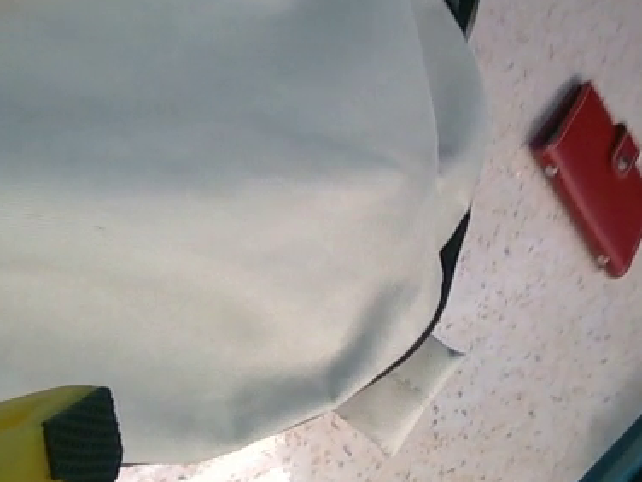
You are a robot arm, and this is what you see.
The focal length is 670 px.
Which way should the bag at 125,96 be pushed to move it toward the middle of the photo, left or right? right
Would the bag at 125,96 be left of centre in a horizontally flipped copy of this image? no
Would a small pan to the right move the red wallet closer to the edge of the picture? no
